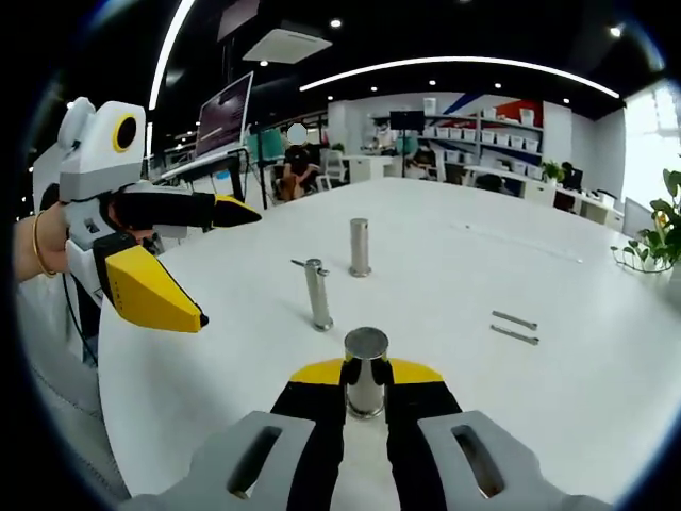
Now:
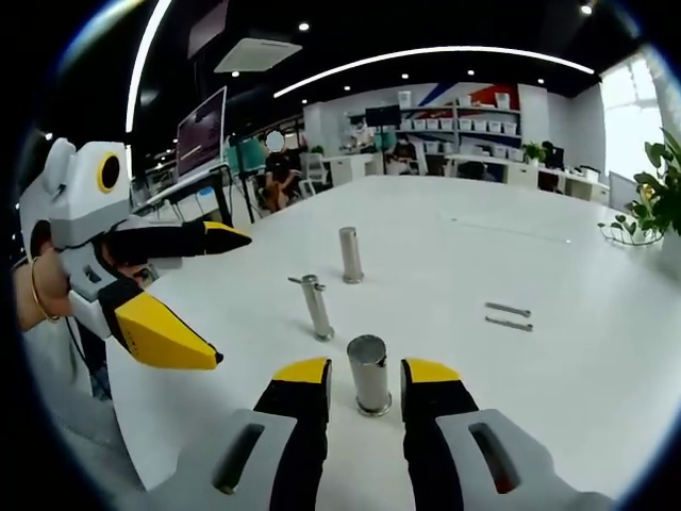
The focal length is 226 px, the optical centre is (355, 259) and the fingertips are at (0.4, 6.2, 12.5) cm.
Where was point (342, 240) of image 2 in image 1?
[352, 230]
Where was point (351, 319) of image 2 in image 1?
[352, 311]
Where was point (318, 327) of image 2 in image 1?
[317, 316]
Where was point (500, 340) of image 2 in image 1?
[504, 349]
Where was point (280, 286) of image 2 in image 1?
[283, 271]
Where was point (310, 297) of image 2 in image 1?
[312, 282]
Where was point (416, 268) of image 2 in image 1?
[424, 269]
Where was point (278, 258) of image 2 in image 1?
[286, 242]
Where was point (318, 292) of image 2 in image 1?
[321, 277]
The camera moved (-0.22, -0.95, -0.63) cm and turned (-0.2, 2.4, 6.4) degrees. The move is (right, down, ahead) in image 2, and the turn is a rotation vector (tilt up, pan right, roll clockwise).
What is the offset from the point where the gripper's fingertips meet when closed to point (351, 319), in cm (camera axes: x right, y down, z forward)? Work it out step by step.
Match in image 1: (352, 311)
Lens distortion: small
With the camera's turn undone = (352, 311) rotated by (0.2, -2.4, -6.4) degrees = (348, 311)
Disparity in y = 311 − 319 = -8 px, too small to triangulate
Depth ≈ 21.1 cm
Right of the camera ≈ -0.3 cm
Down from the camera ≈ 5.8 cm
From the fingertips = (right, down, depth) − fingertips = (-0.3, 5.8, 21.1) − (0.4, 6.2, 12.5) = (-0.7, -0.4, 8.6) cm
Is that point where the fingertips would close? no
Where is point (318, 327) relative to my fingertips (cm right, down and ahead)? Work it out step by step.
Match in image 1: (317, 316)
Lens distortion: small
With the camera's turn undone = (317, 316) rotated by (0.2, -2.4, -6.4) degrees = (314, 320)
Disparity in y = 320 − 327 = -7 px, too small to triangulate
Depth ≈ 18.2 cm
Right of the camera ≈ -3.1 cm
Down from the camera ≈ 5.7 cm
From the fingertips = (right, down, depth) − fingertips = (-3.1, 5.7, 18.2) − (0.4, 6.2, 12.5) = (-3.5, -0.5, 5.7) cm
Is that point where the fingertips would close? no
